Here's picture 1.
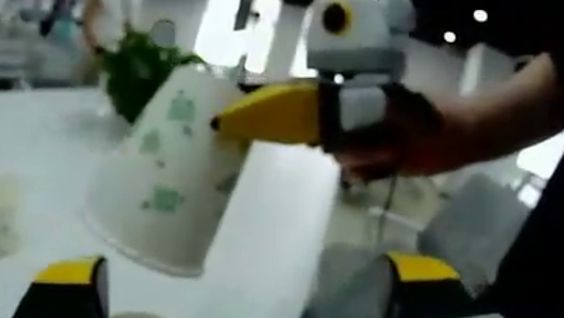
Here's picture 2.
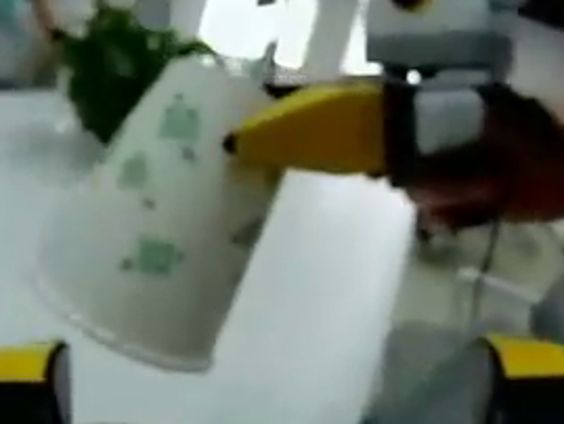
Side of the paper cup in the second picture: left.
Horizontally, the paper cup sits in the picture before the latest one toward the left.
